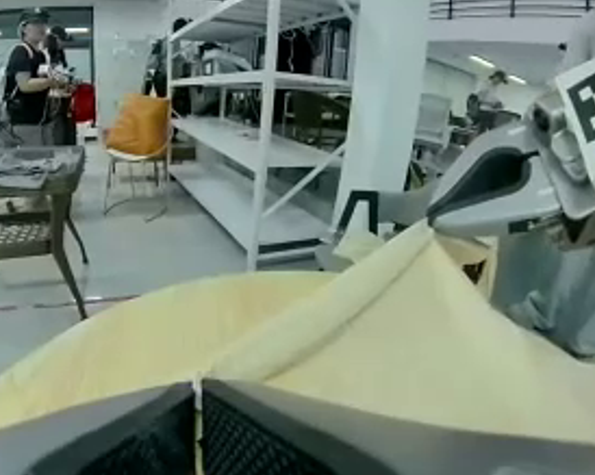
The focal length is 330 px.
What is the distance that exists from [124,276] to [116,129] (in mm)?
1277

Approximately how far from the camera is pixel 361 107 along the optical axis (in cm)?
159.1

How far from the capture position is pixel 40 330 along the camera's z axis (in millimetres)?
1043

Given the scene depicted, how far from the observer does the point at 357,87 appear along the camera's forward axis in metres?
1.58

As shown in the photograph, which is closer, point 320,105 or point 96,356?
point 96,356

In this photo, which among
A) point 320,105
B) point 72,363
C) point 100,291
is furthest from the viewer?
point 320,105

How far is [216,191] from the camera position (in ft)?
8.37

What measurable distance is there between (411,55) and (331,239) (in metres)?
1.01

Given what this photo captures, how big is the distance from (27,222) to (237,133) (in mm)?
1655

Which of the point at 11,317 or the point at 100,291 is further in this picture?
the point at 100,291

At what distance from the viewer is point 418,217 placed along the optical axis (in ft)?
4.09

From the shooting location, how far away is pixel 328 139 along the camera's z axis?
8.149 ft

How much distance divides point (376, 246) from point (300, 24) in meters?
1.76

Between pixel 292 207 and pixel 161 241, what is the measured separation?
0.95 m

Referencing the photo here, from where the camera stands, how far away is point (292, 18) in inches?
74.43

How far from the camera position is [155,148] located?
7.261 ft

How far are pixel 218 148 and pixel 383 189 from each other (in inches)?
38.60

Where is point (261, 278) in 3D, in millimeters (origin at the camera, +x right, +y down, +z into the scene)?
(-41, 49, 386)

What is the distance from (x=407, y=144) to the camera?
166.3cm

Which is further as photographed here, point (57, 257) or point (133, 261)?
point (133, 261)

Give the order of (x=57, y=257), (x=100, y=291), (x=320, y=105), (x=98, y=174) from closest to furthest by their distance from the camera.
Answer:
(x=57, y=257) < (x=100, y=291) < (x=320, y=105) < (x=98, y=174)

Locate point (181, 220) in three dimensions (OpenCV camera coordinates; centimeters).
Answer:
(-86.2, -13.1, 234.9)

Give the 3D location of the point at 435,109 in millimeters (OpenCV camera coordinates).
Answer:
(1477, -1284, 3348)
